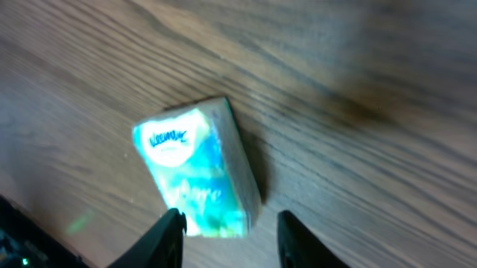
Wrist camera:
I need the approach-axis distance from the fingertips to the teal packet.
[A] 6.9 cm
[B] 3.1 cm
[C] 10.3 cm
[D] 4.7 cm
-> B
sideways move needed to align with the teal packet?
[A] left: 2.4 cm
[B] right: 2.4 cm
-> A
